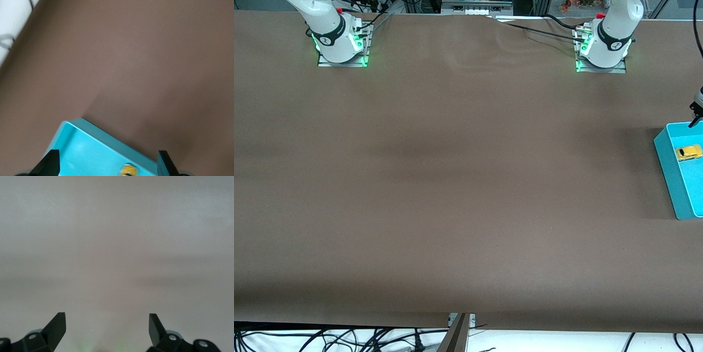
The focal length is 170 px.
Input: So how far away from us is the bin located at (x=89, y=153) in this picture?
Output: About 546 mm.
Input: Distance, the bin located at (x=89, y=153) to the point at (x=44, y=119)?
Output: About 190 mm.
Input: Let me check the distance from the point at (x=224, y=107) to the point at (x=32, y=155).
Output: About 646 mm.
Input: Which sits closer to the camera, the point at (x=44, y=119) or the point at (x=224, y=107), in this frame?
Output: The point at (x=224, y=107).
Input: I want to know how far the point at (x=59, y=94) is from the camera.
Output: About 557 mm.
Input: What's the camera depth reading for the point at (x=32, y=155)?
Output: About 583 mm.
Input: Is the gap between the camera and the point at (x=23, y=90) smaller than 300 mm? Write 1 for yes and 0 for no.
Output: 0
Input: camera to the point at (x=117, y=22) distance pls
Output: About 515 mm.
